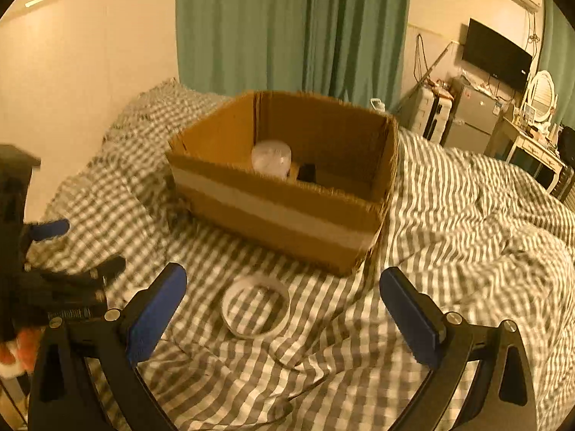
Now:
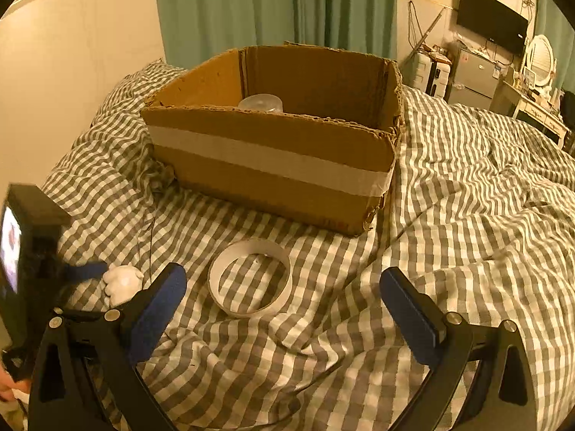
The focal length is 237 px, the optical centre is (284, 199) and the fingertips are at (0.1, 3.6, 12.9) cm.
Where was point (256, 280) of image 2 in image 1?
[260, 308]
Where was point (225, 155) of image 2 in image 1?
[241, 205]
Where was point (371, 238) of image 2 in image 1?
[358, 279]
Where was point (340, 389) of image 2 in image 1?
[324, 397]
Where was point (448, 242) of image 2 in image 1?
[422, 288]
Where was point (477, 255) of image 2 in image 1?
[447, 298]
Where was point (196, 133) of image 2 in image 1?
[216, 182]
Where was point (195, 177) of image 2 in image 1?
[209, 214]
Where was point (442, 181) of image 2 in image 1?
[425, 232]
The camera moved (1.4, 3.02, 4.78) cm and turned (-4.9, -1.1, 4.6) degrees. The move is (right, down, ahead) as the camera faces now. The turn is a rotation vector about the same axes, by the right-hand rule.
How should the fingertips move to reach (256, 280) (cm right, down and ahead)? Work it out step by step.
Same point in image 1: (260, 308)
Lens distortion: small
With the camera's turn undone = (260, 308) rotated by (4.9, 1.1, -4.6) degrees = (273, 286)
Parallax in x = 273 - 256 = 17 px
Pixels from centre = 273 - 284 = -11 px
Depth = (focal length · move right - pixels from centre · move ahead) / parallax = (237 · 1.4 - (-11) · 4.78) / 17 = (331.8 - (-52.58)) / 17 = 384.38 / 17 = 22.6 cm
Right of the camera ≈ -2.8 cm
Down from the camera ≈ 8.2 cm
From the fingertips = (right, down, depth) - fingertips = (-2.8, 8.2, 22.6) - (0.1, 3.6, 12.9) = (-2.9, 4.6, 9.7) cm
Between the fingers? no
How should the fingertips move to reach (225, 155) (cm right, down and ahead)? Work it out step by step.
Same point in image 1: (241, 205)
Lens distortion: small
With the camera's turn undone = (241, 205) rotated by (4.9, 1.1, -4.6) degrees = (245, 188)
Parallax in y = 188 - 155 = 33 px
Pixels from centre = 188 - 199 = -11 px
Depth = (focal length · move down - pixels from centre · move ahead) / parallax = (237 · 3.02 - (-11) · 4.78) / 33 = (715.74 - (-52.58)) / 33 = 768.32 / 33 = 23.3 cm
Right of the camera = (x - centre x) · depth / focal length = (225 - 284) · 23.3 / 237 = -5.8 cm
Down from the camera = (y - centre y) · depth / focal length = (155 - 199) · 23.3 / 237 = -4.3 cm
From the fingertips = (right, down, depth) - fingertips = (-5.8, -4.3, 23.3) - (0.1, 3.6, 12.9) = (-5.9, -7.9, 10.4) cm
Between the fingers? no
